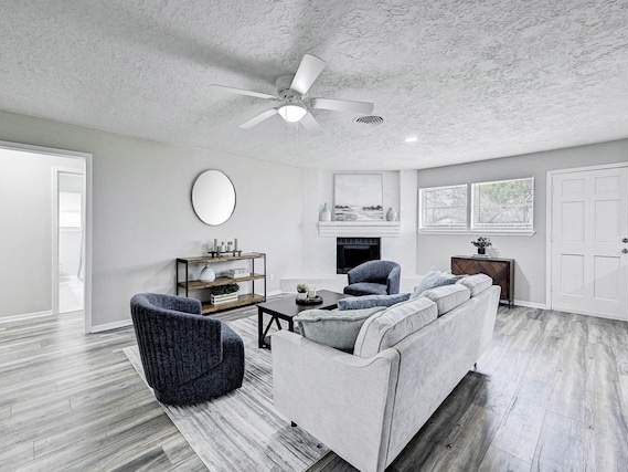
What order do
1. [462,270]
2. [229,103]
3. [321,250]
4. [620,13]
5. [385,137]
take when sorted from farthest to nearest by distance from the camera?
[321,250], [462,270], [385,137], [229,103], [620,13]

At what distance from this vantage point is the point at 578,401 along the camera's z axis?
84.7 inches

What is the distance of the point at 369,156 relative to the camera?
16.0 ft

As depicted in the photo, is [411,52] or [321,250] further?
[321,250]

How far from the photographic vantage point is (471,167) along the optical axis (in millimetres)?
5261

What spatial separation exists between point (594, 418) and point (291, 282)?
14.3 ft

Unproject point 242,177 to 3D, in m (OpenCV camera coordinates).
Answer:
(-1.19, -0.97, 5.00)

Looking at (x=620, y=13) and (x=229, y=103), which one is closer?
(x=620, y=13)

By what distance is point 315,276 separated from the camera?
5.89m

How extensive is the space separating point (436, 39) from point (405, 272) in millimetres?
4670

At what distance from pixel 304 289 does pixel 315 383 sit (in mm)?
1690

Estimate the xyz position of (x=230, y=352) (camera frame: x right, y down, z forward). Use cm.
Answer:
(-63, 87, 226)

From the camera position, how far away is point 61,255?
19.9 feet

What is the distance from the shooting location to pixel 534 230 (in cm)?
463

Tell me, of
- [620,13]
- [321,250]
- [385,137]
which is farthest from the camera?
[321,250]

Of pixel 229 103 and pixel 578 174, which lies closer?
pixel 229 103

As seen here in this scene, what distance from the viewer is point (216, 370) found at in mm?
2202

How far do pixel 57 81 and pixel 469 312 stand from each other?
11.9ft

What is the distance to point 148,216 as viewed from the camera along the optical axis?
4006 mm

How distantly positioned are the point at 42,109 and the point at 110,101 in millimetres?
852

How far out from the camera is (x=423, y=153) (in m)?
4.65

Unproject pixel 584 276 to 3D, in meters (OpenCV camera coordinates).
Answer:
(3.83, 0.58, 4.23)

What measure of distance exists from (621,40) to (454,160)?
10.8 feet
